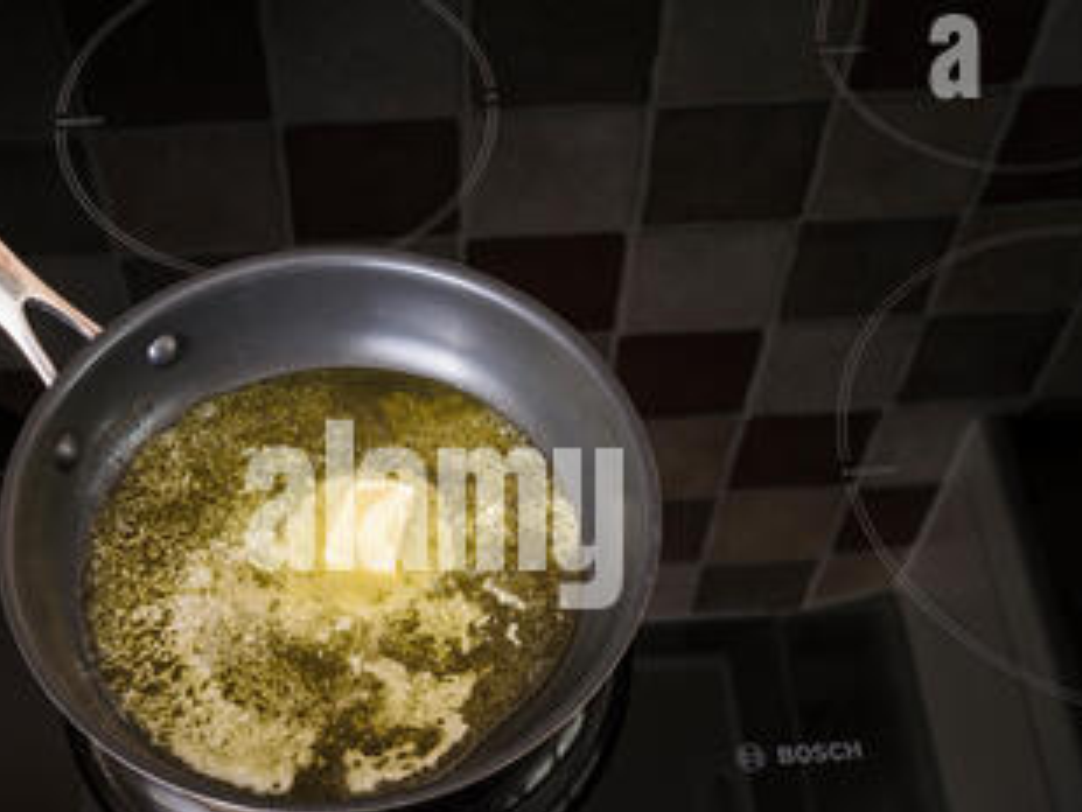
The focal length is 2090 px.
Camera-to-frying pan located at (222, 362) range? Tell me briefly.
Its depth is about 0.839 m.
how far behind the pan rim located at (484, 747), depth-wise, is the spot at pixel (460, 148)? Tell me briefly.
The gap is 0.163 m.
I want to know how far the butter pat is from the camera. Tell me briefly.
0.794 m, roughly.
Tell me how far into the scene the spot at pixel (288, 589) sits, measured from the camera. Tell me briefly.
Maybe 0.781 m.
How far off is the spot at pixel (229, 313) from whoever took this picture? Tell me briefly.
Close to 0.826 m.
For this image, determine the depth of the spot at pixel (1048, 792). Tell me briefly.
0.759 m, roughly.
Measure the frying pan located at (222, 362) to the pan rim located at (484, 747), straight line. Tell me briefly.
Approximately 0.202 m.
